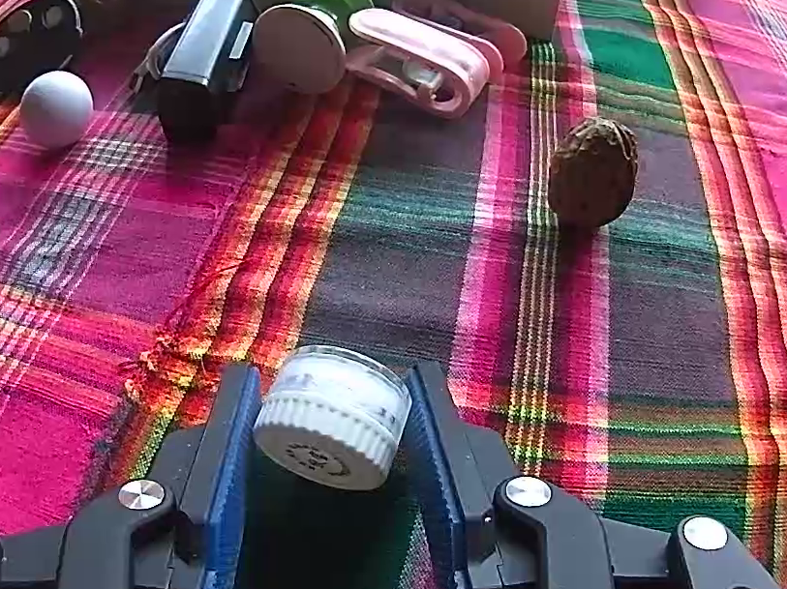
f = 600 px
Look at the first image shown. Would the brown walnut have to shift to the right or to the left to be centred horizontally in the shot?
Left.
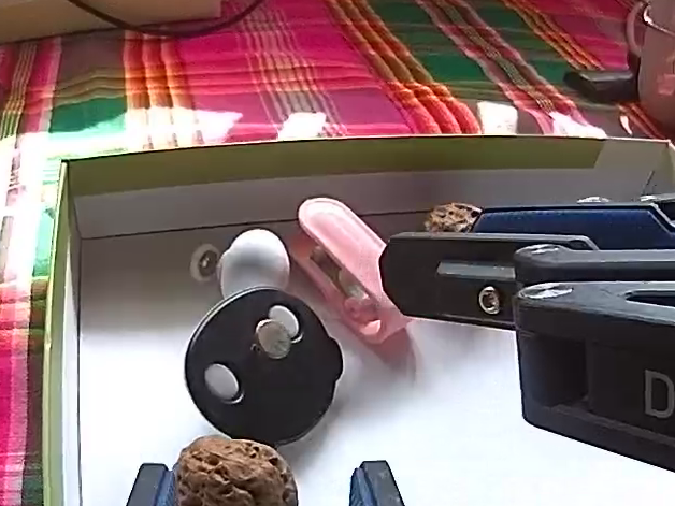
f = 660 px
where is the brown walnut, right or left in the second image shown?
Left.
